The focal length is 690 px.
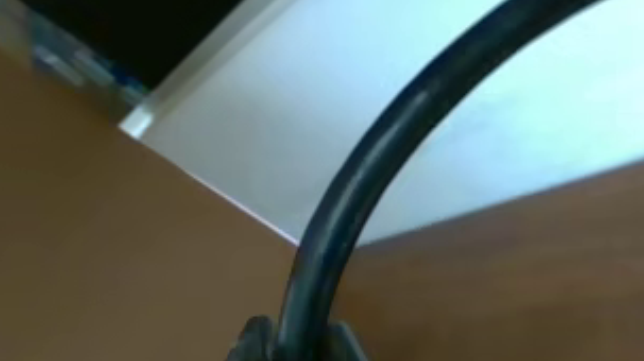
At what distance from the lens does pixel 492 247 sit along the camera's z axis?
0.825m

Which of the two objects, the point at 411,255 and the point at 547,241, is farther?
the point at 411,255

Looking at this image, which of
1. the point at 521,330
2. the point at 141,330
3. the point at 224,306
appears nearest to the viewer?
the point at 521,330

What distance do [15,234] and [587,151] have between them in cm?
73.5

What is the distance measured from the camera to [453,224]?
0.920 meters

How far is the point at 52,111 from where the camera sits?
1010mm

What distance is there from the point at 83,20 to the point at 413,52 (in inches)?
24.54

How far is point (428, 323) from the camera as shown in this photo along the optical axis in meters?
0.842

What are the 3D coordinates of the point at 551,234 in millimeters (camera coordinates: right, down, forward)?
(245, 56, 755)

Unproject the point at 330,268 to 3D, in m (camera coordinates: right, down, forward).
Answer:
(0.001, 0.010, 0.081)

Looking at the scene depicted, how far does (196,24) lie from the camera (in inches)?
45.43

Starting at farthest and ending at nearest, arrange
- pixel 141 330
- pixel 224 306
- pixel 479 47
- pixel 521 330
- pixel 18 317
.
1. pixel 224 306
2. pixel 141 330
3. pixel 18 317
4. pixel 521 330
5. pixel 479 47

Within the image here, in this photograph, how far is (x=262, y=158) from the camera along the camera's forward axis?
3.239 feet

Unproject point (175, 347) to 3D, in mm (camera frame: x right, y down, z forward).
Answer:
(-212, 238, 1021)

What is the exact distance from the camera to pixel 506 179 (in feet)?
2.692

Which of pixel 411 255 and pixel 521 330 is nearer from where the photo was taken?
pixel 521 330

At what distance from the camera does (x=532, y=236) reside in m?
0.778

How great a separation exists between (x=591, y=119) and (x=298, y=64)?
31.8 cm

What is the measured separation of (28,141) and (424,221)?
0.574 metres

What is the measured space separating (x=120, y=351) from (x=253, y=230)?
0.277 metres

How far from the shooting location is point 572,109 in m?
0.688

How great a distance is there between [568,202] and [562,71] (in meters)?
0.174

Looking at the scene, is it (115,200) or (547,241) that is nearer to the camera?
(547,241)
